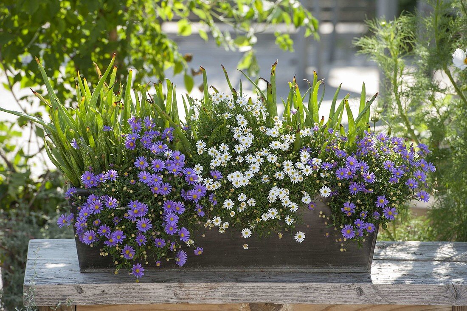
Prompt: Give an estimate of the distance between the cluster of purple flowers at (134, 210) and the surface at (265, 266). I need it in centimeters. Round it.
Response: approximately 27 centimeters

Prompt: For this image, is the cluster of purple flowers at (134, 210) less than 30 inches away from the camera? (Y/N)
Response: N

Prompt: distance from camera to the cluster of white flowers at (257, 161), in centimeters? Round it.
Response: approximately 134 centimeters

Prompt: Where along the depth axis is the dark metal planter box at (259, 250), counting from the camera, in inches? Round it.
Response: approximately 54 inches

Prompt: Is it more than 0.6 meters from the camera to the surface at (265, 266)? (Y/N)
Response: Y

